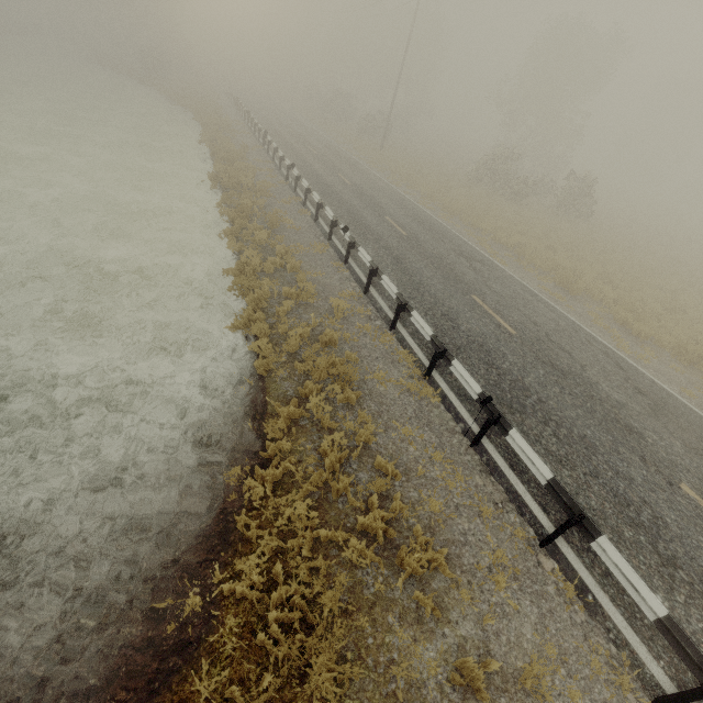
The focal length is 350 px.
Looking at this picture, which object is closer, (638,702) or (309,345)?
(638,702)

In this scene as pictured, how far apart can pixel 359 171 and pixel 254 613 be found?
25.5 metres

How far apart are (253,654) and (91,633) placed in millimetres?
1939

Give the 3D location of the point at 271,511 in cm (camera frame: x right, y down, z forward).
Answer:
(-126, 253, 556)

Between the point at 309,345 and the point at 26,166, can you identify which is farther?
the point at 26,166

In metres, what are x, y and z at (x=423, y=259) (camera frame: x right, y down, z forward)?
(2.87, -3.66, 14.02)

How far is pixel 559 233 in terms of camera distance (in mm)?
22266

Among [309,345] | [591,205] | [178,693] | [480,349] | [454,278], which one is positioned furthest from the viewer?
[591,205]

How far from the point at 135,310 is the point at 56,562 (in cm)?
636

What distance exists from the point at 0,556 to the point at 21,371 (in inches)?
155

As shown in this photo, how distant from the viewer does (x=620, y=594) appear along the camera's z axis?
211 inches

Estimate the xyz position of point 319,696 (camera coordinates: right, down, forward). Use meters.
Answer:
(-0.35, 3.73, 3.79)

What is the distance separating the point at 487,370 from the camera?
9.09 m

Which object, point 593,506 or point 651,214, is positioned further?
point 651,214

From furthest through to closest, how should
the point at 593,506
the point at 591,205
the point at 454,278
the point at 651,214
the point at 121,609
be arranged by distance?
the point at 651,214 → the point at 591,205 → the point at 454,278 → the point at 593,506 → the point at 121,609

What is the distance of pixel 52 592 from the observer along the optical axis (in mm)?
4461
